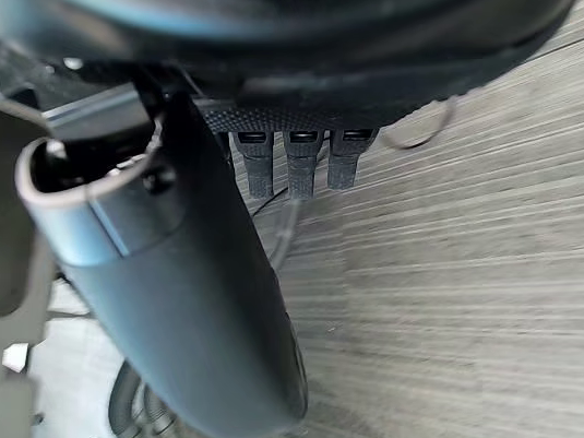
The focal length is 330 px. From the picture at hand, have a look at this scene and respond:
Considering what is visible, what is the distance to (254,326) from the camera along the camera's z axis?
6.3 cm

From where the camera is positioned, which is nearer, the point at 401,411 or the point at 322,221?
the point at 401,411

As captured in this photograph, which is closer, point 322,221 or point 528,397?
point 528,397

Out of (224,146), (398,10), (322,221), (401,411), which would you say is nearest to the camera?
(398,10)

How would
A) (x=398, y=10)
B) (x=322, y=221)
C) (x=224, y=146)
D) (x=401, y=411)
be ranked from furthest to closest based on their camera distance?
1. (x=322, y=221)
2. (x=401, y=411)
3. (x=224, y=146)
4. (x=398, y=10)

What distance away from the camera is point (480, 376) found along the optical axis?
0.57 meters

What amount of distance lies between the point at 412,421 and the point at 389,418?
0.158ft

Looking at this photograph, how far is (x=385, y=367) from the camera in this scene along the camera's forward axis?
0.68m

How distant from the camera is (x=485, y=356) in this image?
0.57 meters

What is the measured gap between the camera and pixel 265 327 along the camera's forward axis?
2.59 inches

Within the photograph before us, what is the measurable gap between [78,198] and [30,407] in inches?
15.83

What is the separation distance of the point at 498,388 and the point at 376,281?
27.5 cm

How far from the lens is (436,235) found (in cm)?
65.7

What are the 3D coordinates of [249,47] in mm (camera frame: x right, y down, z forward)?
(-6, -24, 45)

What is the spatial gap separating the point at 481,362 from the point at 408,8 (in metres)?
0.67

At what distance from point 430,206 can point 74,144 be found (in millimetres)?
698

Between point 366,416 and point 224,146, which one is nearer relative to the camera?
point 224,146

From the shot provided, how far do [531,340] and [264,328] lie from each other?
2.053ft

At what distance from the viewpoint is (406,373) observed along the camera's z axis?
0.65 m

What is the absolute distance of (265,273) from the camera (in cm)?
6.9

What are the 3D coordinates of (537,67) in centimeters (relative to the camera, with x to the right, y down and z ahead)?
(42.9, -26.6, 59.2)

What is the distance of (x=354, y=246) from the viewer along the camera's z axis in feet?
2.57

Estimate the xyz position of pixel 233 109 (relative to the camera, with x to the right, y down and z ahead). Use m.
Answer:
(-0.013, -0.024, 0.072)
